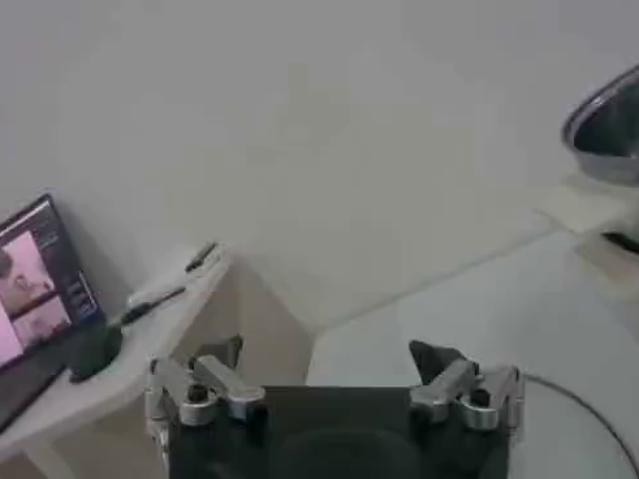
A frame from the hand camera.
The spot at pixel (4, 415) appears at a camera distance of 51.8cm.
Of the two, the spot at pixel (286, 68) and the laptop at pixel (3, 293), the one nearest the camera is the spot at pixel (286, 68).
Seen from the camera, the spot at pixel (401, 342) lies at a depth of 61.1cm.
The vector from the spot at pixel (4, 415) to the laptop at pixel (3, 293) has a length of 32.3cm.
